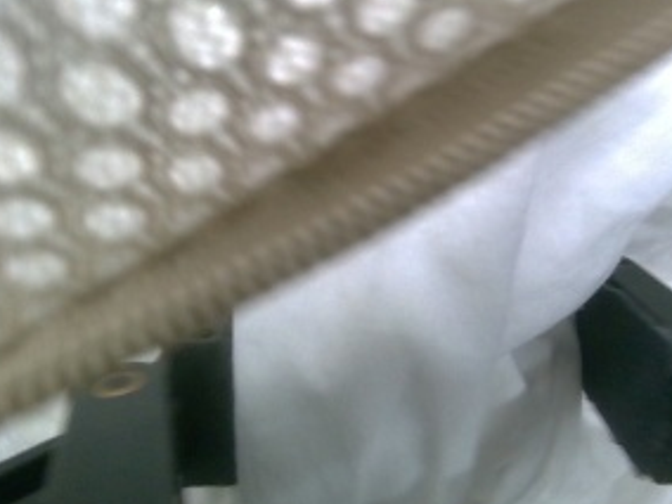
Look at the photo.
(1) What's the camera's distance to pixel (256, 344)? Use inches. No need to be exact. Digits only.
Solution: 3
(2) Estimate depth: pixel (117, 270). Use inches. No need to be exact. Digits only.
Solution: 3
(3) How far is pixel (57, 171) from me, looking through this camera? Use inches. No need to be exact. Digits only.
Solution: 3
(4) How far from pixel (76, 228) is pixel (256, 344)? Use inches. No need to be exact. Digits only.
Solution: 1
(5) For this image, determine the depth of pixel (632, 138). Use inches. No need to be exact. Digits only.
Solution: 3
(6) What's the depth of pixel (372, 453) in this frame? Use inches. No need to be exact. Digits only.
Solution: 3
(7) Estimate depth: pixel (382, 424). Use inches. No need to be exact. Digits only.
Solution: 3
